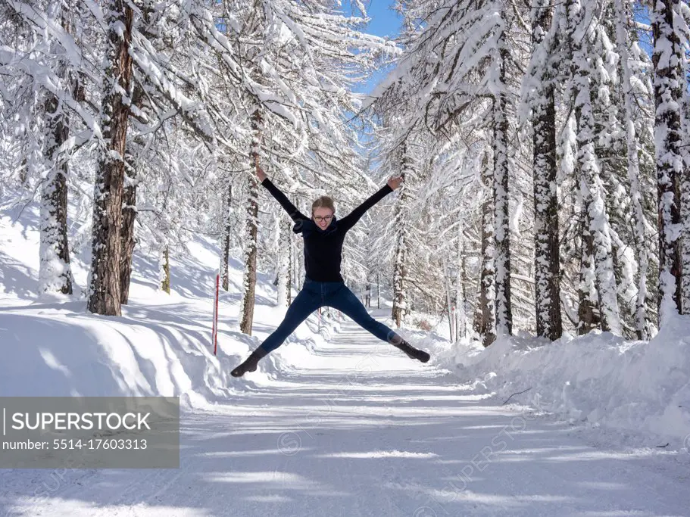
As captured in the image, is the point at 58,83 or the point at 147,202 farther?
the point at 147,202

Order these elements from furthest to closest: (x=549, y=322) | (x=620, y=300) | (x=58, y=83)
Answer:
(x=620, y=300)
(x=549, y=322)
(x=58, y=83)

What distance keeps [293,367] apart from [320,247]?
681cm

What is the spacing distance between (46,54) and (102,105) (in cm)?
104

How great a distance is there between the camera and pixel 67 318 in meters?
6.17

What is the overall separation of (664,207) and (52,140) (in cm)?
1241

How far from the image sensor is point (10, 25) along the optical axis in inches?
338

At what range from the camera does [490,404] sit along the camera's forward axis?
596cm

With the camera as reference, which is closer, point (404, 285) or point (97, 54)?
point (97, 54)

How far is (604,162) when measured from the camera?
1241 centimetres

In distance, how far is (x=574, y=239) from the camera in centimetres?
1373

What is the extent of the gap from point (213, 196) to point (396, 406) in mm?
13862

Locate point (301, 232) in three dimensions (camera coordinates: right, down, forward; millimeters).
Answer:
(-439, -256, 4786)

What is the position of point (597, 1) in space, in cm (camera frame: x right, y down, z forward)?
(417, -425, 793)

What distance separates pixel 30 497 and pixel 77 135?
701 centimetres

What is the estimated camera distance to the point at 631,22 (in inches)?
354

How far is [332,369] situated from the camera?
10.5 metres

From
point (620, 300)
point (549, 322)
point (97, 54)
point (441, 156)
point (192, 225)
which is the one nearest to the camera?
point (549, 322)

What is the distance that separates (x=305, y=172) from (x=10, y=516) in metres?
14.6

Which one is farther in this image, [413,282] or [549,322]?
[413,282]

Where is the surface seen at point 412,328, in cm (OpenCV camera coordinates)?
(366, 384, 2606)

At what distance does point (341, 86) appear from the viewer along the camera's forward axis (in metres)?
14.7

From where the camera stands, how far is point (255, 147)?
426 inches
